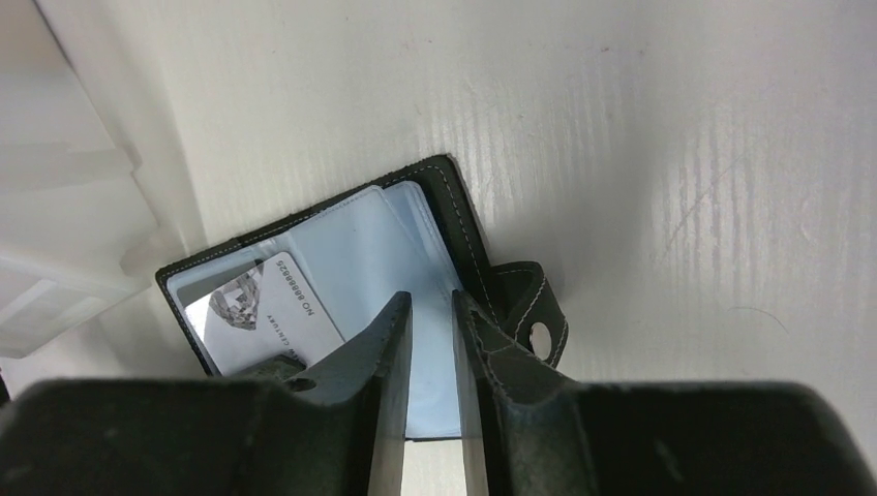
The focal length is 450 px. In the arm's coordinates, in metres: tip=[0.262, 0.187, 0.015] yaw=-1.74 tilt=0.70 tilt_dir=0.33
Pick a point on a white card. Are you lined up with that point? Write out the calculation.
White card: at (260, 319)
Spot straight below the gripper: (436, 295)
Offset right in the image ≈ -0.075 m
Offset up in the image ≈ -0.020 m
Image right, in the arm's axes = (cos(yaw), sin(yaw)) = (cos(-1.74), sin(-1.74)) = (-0.168, -0.986)
Image up, in the arm's axes = (-sin(yaw), cos(yaw)) = (0.986, -0.168)
Move = offset right · image right + offset up · image up = -0.075 · (-0.168, -0.986) + (-0.020) · (0.986, -0.168) = (-0.007, 0.077) m
New position = tip + move = (0.262, 0.187) + (-0.007, 0.077) = (0.255, 0.264) m
Distance to move = √((-0.007)² + 0.077²) = 0.077 m
Lined up (within 0.02 m)? 0.077 ≥ 0.02, so no
